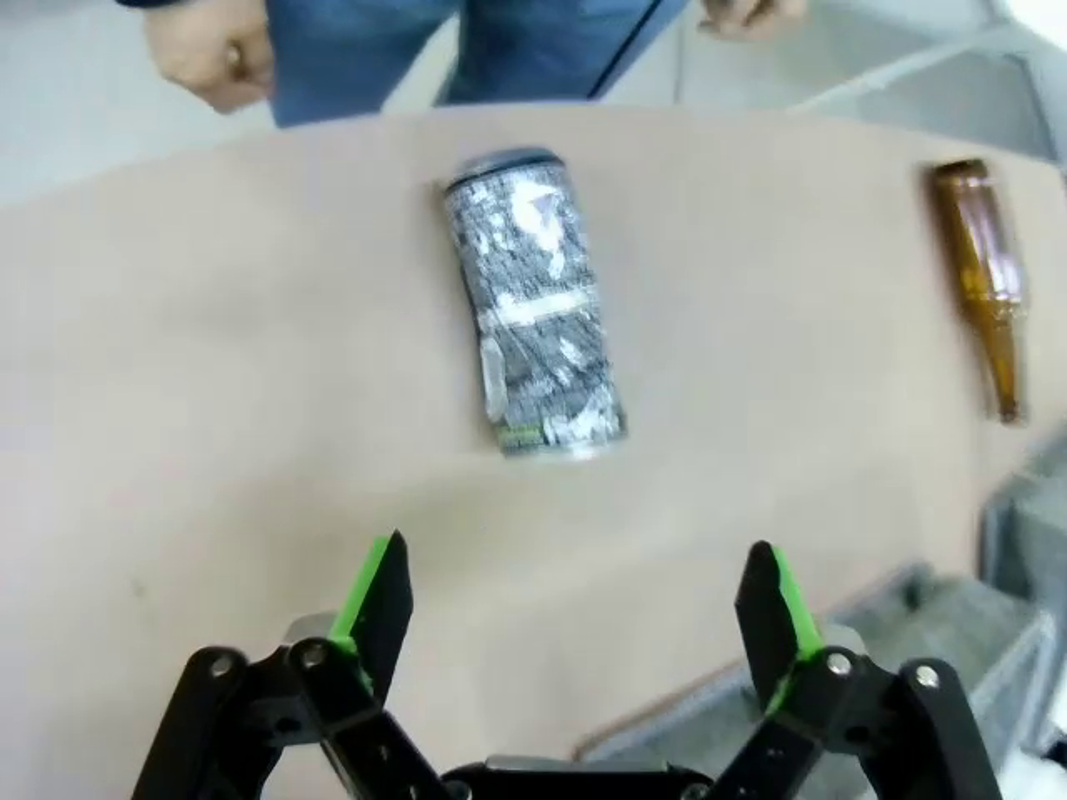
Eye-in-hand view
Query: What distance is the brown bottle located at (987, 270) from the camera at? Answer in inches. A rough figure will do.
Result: 13
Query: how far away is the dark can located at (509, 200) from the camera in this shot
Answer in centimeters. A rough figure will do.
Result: 21
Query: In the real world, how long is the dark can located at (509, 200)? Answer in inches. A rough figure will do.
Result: 4
